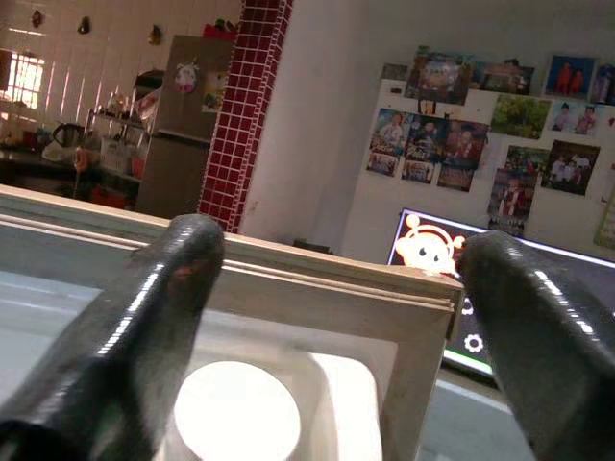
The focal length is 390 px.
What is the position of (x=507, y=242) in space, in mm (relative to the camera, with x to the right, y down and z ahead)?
(45, 4, 87)

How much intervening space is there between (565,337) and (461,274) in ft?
0.163

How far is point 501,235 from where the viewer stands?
0.091m

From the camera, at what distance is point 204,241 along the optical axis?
0.288 ft

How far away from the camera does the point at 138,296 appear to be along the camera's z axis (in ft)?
0.208

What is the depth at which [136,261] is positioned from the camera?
7.3 centimetres

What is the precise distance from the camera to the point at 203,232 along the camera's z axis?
0.293 ft

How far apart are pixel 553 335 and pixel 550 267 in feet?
0.045

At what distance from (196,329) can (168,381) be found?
1.6cm

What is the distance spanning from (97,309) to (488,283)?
79 millimetres

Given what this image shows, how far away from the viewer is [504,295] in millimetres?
82

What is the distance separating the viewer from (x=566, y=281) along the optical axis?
0.070 meters

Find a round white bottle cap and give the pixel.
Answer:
(236, 412)

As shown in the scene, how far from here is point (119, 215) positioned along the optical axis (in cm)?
16.4

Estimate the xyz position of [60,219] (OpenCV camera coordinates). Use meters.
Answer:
(-0.103, -0.003, 0.160)
